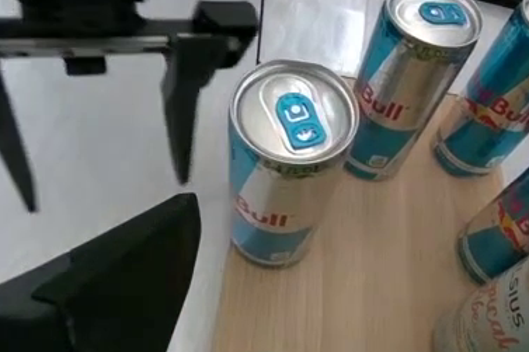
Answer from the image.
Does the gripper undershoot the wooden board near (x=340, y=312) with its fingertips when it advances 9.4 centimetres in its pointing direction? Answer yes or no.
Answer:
Yes
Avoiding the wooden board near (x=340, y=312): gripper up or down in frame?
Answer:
up
